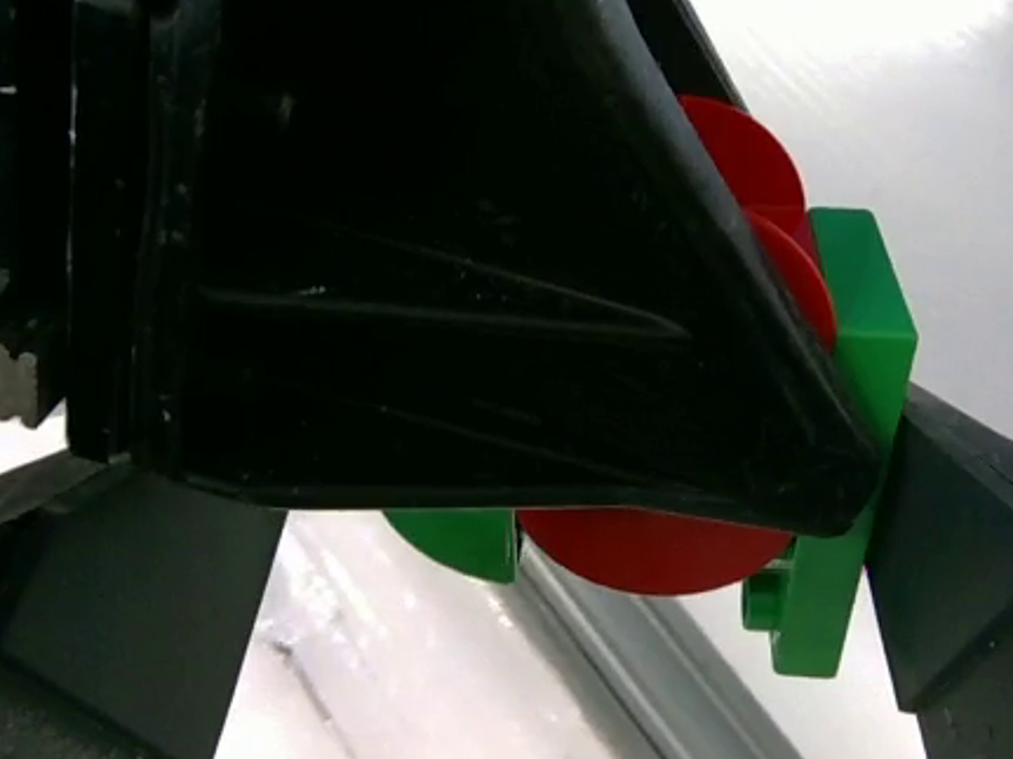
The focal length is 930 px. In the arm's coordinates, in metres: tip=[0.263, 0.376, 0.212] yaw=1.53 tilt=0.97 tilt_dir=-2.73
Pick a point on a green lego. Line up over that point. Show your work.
Green lego: at (800, 600)
Where the gripper would land: (893, 303)
Gap right in the picture ≈ 0.039 m (measured in the arm's xy plane; from this camera angle, the point appears left of the landing spot)
Gap up in the picture ≈ -0.029 m
Picture right, in the arm's axes = (cos(yaw), sin(yaw)) = (cos(1.53), sin(1.53)) = (0.041, 0.999)
Picture up, in the arm's axes = (-sin(yaw), cos(yaw)) = (-0.999, 0.041)
Move = gap right * picture right + gap up * picture up = 0.039 * (0.041, 0.999) + (-0.029) * (-0.999, 0.041) = (0.031, 0.038) m
New position = tip + move = (0.263, 0.376) + (0.031, 0.038) = (0.294, 0.414) m
Length of the move = sqrt(0.031^2 + 0.038^2) = 0.049 m
Lined up before the move (within 0.02 m)? 0.049 >= 0.02, so no
